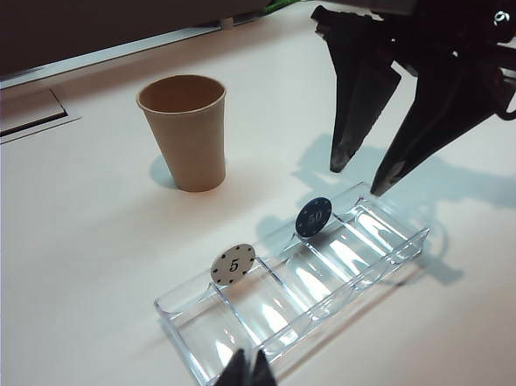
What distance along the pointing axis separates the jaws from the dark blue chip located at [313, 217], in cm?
Estimated 21.9 centimeters.
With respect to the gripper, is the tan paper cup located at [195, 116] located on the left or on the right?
That's left.
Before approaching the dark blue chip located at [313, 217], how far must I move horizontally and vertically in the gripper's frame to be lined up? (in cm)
Move the gripper 2.9 centimeters right and 8.7 centimeters down.
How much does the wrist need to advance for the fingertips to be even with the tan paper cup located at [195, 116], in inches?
10.2 inches from the fingertips.
